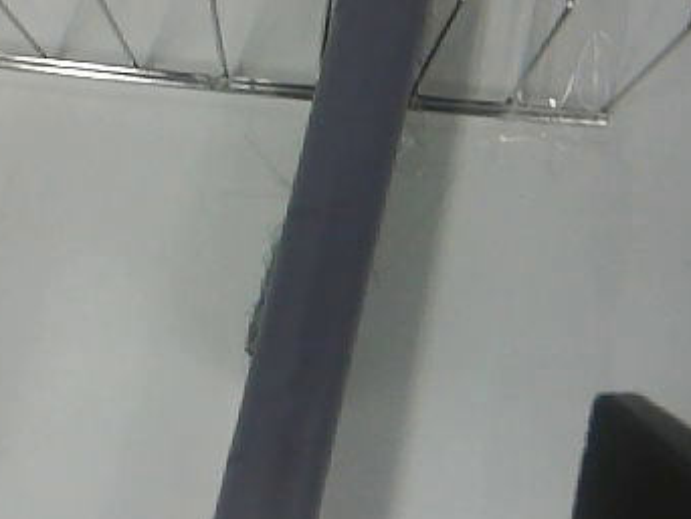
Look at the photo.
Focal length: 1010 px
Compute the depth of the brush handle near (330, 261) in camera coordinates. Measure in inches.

11.2

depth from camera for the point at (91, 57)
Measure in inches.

15.8

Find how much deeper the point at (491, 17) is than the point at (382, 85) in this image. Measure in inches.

4.5

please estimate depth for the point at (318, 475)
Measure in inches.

11.0

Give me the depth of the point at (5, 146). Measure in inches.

15.7

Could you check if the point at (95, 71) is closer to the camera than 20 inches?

Yes.

